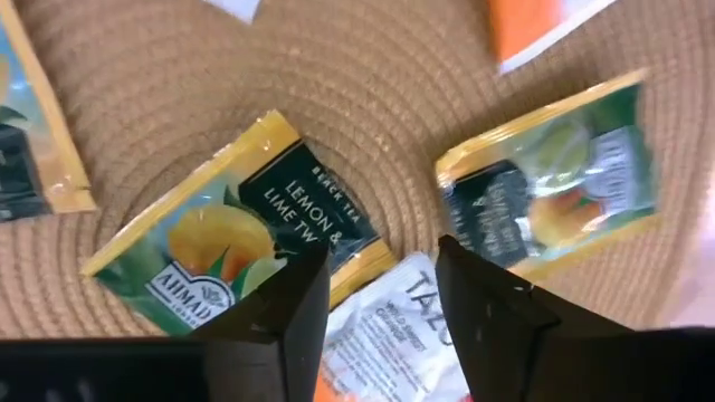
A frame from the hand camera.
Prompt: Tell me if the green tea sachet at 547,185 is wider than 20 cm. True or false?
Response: false

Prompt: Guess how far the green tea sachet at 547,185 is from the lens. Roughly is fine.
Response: 14 cm

